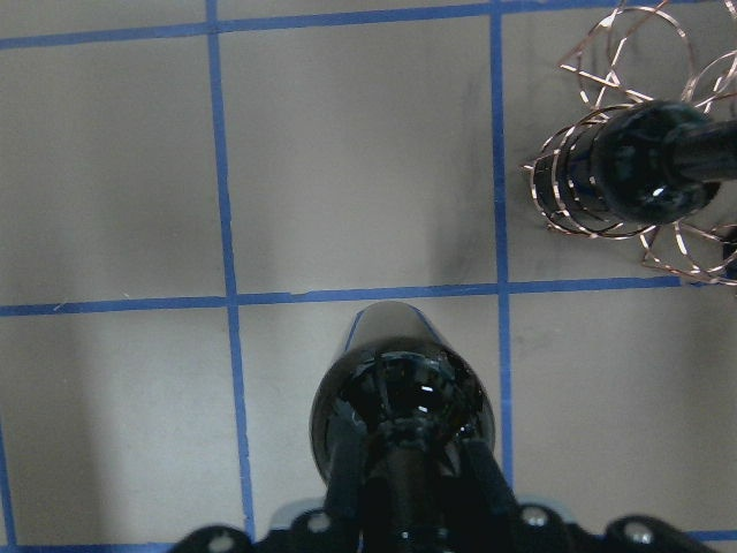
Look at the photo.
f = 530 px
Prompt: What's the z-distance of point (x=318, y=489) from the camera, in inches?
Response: Point (x=318, y=489) is at a depth of 19.8 inches.

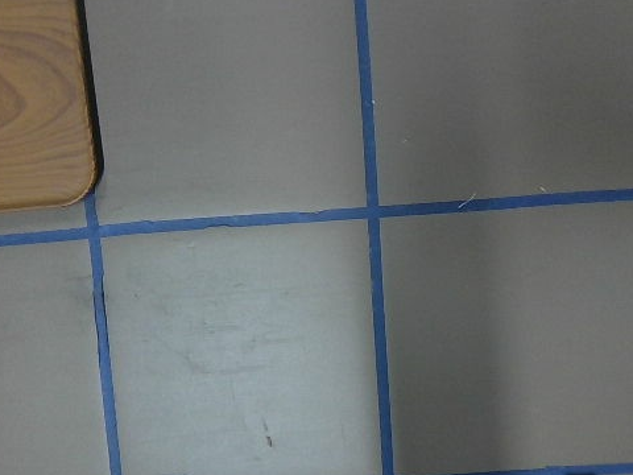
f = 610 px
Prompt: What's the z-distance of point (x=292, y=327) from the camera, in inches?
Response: Point (x=292, y=327) is at a depth of 20.8 inches.

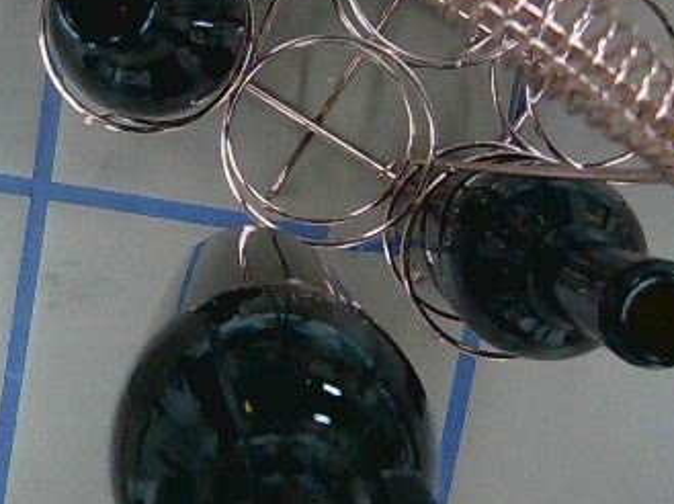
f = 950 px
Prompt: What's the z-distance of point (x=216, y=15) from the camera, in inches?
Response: Point (x=216, y=15) is at a depth of 12.3 inches.

